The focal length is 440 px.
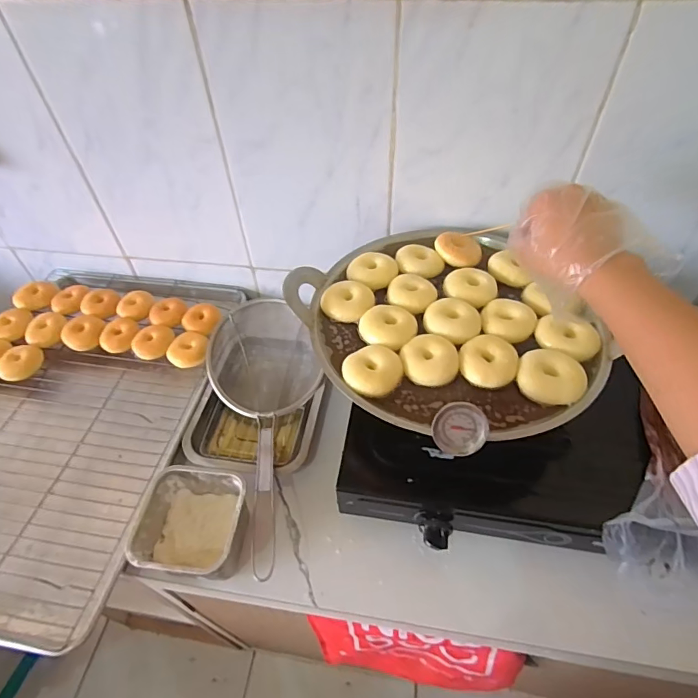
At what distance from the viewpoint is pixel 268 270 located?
32.36 inches

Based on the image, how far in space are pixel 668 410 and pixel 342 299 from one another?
1.201ft

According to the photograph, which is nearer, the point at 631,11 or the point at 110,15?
the point at 631,11

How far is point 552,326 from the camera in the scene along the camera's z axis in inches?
20.92

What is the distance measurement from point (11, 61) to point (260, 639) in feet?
4.046

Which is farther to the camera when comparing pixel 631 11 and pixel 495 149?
pixel 495 149

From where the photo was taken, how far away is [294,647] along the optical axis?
108.9cm

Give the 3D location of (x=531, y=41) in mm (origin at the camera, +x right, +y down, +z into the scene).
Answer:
(207, -350, 504)

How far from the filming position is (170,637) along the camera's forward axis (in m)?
1.109

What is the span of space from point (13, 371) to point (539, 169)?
33.66 inches

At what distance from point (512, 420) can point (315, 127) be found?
459mm

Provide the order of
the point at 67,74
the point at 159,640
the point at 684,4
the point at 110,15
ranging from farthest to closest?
1. the point at 159,640
2. the point at 67,74
3. the point at 110,15
4. the point at 684,4

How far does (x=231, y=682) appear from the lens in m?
1.058

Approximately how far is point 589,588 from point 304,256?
63.6 cm

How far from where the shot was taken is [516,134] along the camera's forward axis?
57.7 centimetres

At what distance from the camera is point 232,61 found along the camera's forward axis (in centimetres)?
55.9

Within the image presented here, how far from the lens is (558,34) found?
49.5cm

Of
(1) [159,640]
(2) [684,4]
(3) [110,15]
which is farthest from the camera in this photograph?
(1) [159,640]

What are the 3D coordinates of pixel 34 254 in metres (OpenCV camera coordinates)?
(-0.620, -0.187, 0.872)

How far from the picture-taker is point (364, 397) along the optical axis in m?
0.486

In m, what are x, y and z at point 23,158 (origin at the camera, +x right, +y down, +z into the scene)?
(-0.523, -0.305, 0.711)

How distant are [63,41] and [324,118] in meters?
0.348
